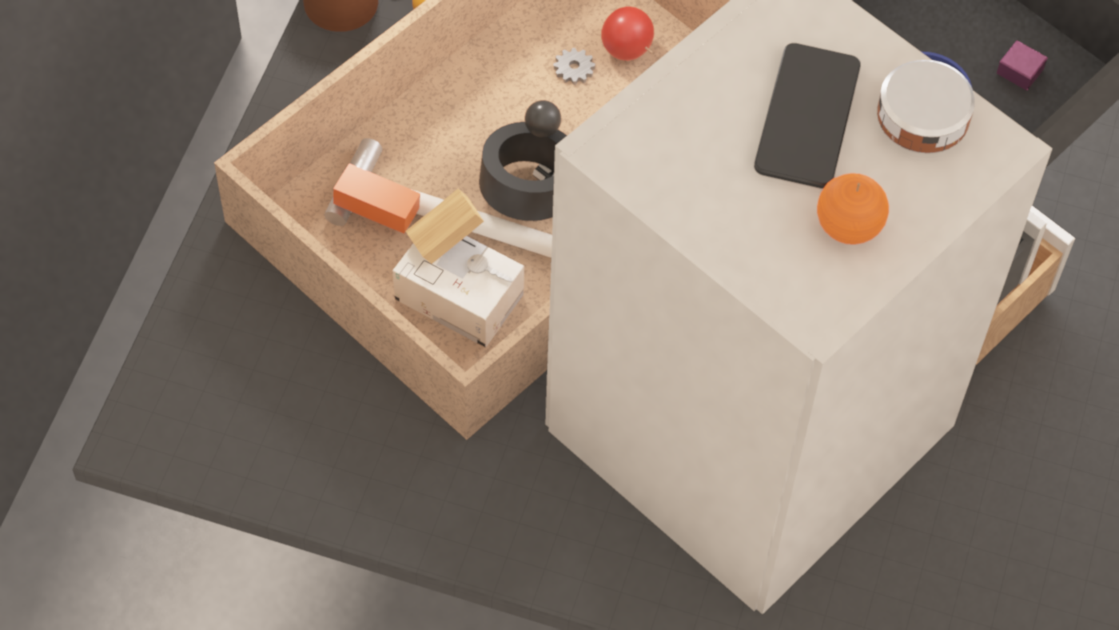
Please report the distance between the lens and the box near (460, 289).
[A] 5.20 metres
[B] 20.99 metres
[C] 2.58 metres
[D] 10.44 metres
-> [C] 2.58 metres
Please report the distance between the lens and the block near (376, 198).
[A] 2.65 metres
[B] 1.40 metres
[C] 0.74 metres
-> [A] 2.65 metres
Please report the distance between the lens and the gear near (574, 73).
[A] 5.55 metres
[B] 2.81 metres
[C] 10.98 metres
-> [B] 2.81 metres
Please report the distance between the lens and pixel (933, 420).
[A] 2.49 metres
[B] 3.89 metres
-> [A] 2.49 metres
Please report the distance between the lens and pixel (712, 164).
[A] 0.80 metres
[B] 2.11 metres
[C] 1.30 metres
-> [B] 2.11 metres
Please report the distance between the lens and pixel (642, 66).
[A] 5.31 metres
[B] 1.50 metres
[C] 0.80 metres
[D] 2.82 metres
-> [D] 2.82 metres
What is the distance between the camera and pixel (897, 185)?
[A] 0.96 metres
[B] 4.61 metres
[C] 2.10 metres
-> [C] 2.10 metres
